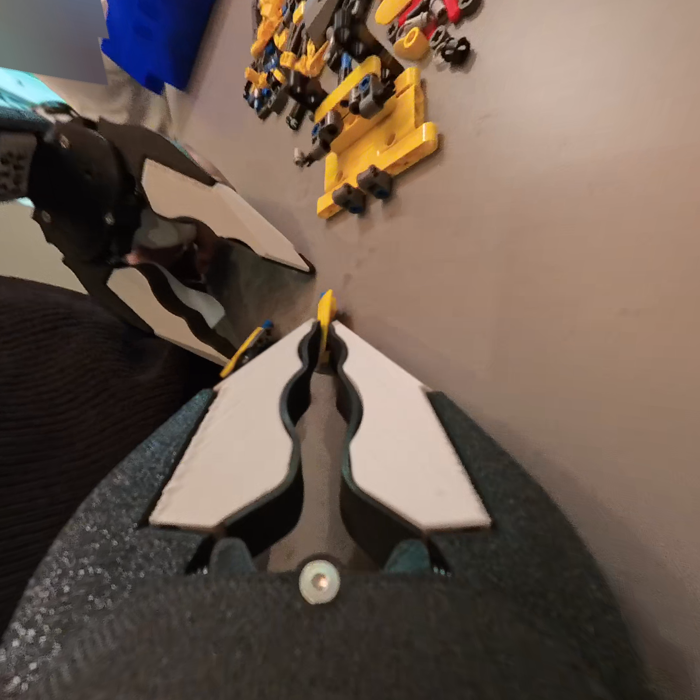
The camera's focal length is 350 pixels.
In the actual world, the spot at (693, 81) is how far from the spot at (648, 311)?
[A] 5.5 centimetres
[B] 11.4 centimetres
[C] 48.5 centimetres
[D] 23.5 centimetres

[A]

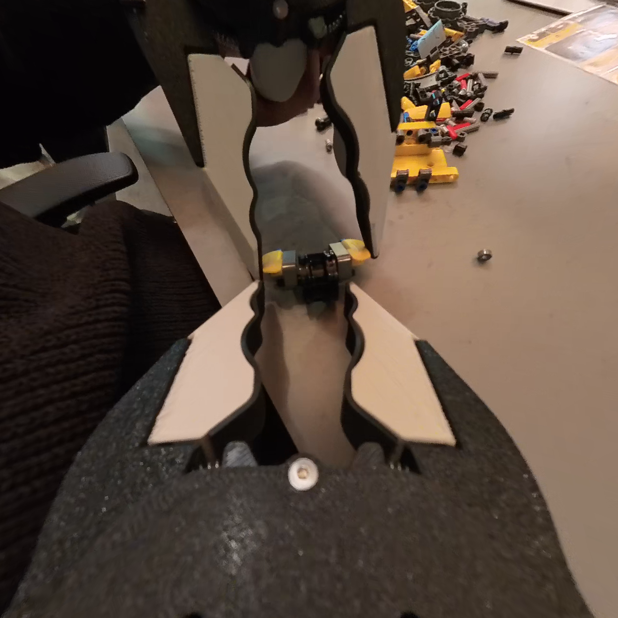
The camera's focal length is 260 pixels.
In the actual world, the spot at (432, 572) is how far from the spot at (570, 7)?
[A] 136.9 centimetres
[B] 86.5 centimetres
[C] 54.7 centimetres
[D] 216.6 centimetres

[C]

